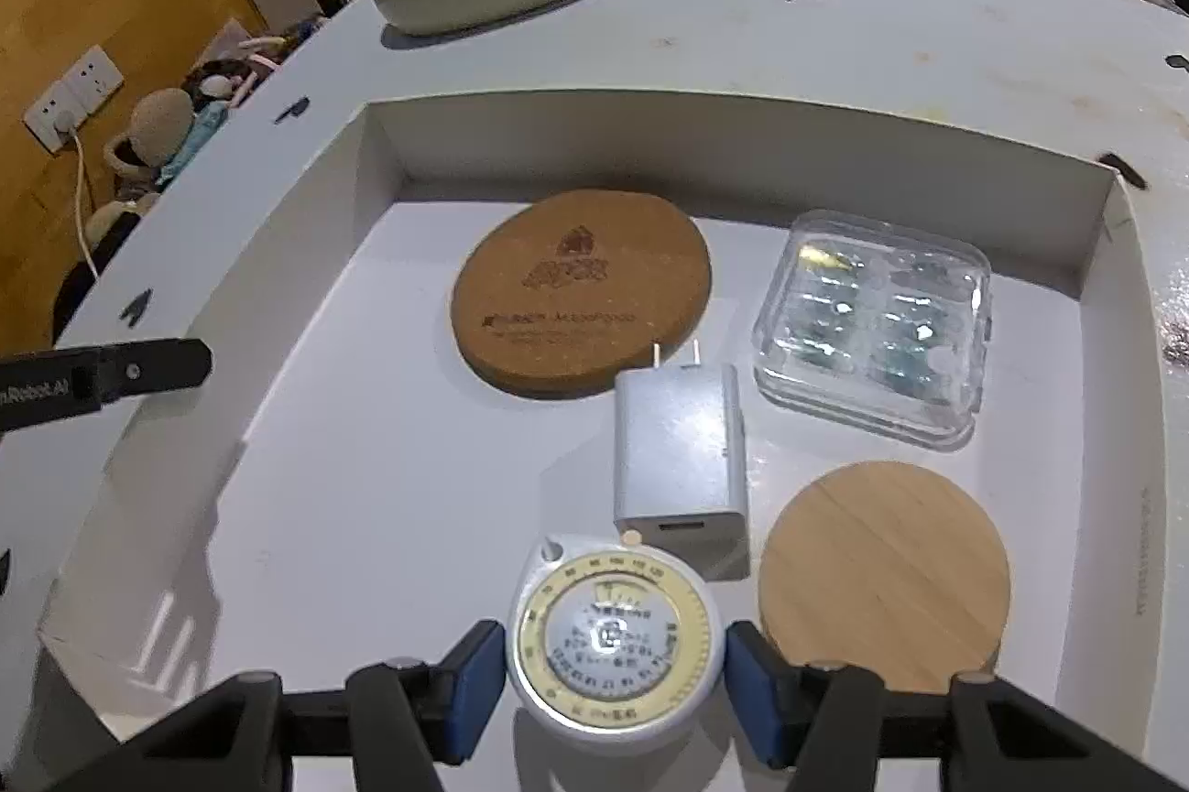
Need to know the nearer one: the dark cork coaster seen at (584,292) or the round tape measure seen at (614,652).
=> Weighing the dark cork coaster seen at (584,292) against the round tape measure seen at (614,652) for camera distance, the nearer is the round tape measure.
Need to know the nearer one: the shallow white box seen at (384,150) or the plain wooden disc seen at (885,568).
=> Weighing the shallow white box seen at (384,150) against the plain wooden disc seen at (885,568) for camera distance, the nearer is the plain wooden disc.
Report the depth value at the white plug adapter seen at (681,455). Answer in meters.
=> The white plug adapter seen at (681,455) has a depth from the camera of 0.182 m.
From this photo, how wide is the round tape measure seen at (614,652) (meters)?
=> The physical width of the round tape measure seen at (614,652) comes out to 0.041 m.
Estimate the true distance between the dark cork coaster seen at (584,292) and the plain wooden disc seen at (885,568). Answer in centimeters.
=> The Euclidean distance from the dark cork coaster seen at (584,292) to the plain wooden disc seen at (885,568) measures 13.9 cm.
